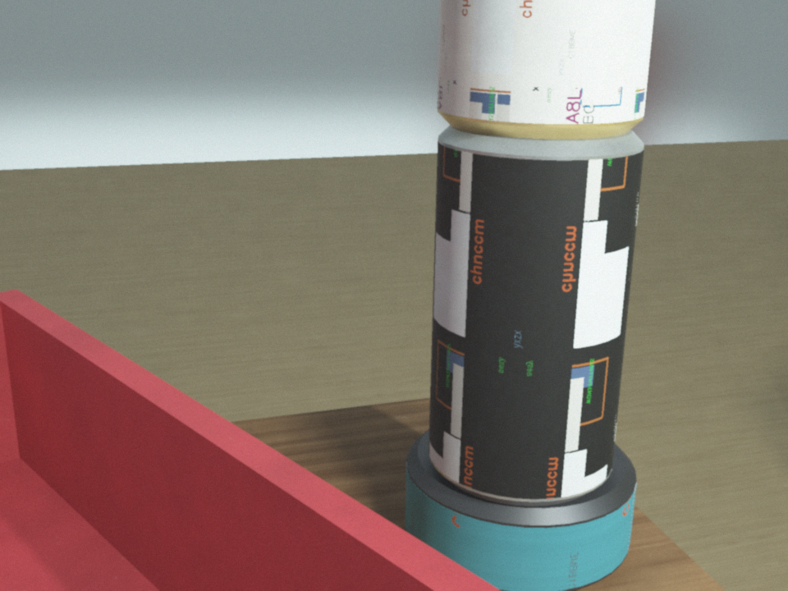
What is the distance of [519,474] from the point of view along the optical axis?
0.301 metres

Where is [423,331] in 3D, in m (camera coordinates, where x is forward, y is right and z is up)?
(2.355, 0.077, -0.091)

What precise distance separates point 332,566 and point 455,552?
0.099 m

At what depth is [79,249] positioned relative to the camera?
9.982ft

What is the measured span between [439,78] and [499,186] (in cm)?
4.4

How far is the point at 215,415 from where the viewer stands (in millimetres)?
280

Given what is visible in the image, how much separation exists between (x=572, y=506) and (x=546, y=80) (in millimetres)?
141

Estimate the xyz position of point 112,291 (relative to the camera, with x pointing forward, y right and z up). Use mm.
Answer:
(2621, -802, 10)

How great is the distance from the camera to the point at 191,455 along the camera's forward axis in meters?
0.275

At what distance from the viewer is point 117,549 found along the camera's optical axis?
0.336 metres

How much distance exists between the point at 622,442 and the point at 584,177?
1.597 metres

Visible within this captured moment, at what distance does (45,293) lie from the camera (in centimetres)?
259.8

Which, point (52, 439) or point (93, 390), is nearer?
point (93, 390)

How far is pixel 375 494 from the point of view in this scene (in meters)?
0.382

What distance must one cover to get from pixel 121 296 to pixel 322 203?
132.2 centimetres

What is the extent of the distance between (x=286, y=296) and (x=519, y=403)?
2335mm

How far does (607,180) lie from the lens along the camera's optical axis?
0.274 m

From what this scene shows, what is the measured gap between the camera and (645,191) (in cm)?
407.3

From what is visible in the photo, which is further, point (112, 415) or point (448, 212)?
point (112, 415)

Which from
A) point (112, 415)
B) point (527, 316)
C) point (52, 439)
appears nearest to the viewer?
point (527, 316)

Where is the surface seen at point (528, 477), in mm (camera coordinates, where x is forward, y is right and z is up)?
(301, 44, -59)

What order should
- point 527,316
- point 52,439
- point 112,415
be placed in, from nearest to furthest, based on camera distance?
point 527,316 → point 112,415 → point 52,439

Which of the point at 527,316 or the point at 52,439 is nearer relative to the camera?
the point at 527,316
